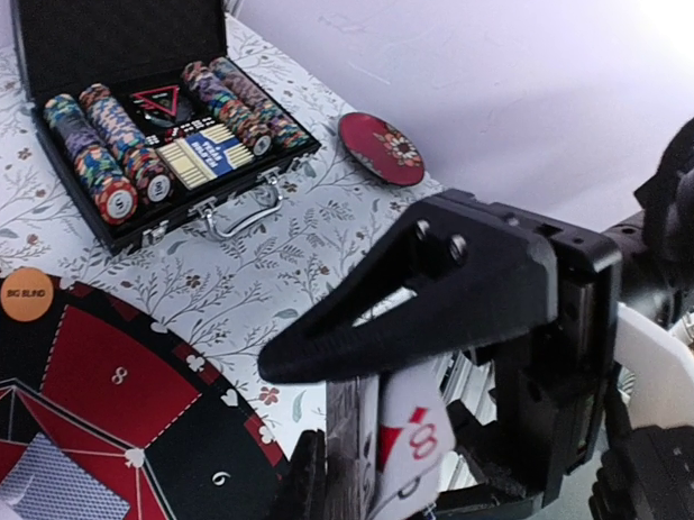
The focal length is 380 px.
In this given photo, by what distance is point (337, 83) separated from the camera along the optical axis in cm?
69.4

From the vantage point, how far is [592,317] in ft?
0.31

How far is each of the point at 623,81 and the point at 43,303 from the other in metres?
0.78

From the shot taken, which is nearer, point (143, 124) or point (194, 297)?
point (194, 297)

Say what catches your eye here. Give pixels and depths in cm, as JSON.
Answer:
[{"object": "chips", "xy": [115, 173], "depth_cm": 29.6}, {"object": "tablecloth", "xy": [337, 202], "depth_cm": 48.5}, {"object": "case handle", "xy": [240, 218], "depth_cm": 39.5}]

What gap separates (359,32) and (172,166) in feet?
1.51

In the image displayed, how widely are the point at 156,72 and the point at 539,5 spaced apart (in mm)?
565

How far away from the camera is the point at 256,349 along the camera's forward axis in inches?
12.91

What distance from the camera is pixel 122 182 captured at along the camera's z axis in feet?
0.98

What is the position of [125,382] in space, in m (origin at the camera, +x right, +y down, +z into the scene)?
(-0.171, 0.095, 0.251)

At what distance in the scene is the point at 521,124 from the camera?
1.883ft

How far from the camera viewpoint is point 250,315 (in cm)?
34.3

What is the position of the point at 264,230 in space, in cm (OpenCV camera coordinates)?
(-8.8, -3.1, 40.2)

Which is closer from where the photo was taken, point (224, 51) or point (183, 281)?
point (183, 281)

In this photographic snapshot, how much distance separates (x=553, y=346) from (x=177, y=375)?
27.2 centimetres

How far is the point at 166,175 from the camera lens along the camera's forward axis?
33.3cm

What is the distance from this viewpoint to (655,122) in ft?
1.48

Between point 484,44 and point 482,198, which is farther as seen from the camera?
point 482,198
